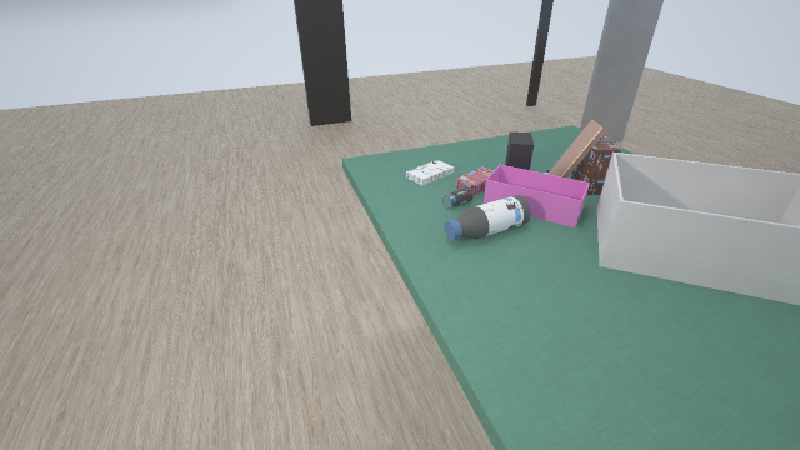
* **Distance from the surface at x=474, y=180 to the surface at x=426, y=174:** 9.8 centimeters
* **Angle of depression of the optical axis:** 33 deg
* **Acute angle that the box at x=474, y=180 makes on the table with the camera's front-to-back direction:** 47 deg
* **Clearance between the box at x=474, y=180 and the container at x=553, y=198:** 1.0 centimeters
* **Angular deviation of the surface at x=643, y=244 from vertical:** 0 deg
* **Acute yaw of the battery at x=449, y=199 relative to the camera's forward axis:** 57 deg
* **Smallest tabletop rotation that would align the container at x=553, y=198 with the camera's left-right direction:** 30 deg
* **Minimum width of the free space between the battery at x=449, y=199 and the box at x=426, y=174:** 8.2 centimeters
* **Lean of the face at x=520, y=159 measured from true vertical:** 0 deg
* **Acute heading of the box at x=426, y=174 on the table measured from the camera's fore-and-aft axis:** 51 deg
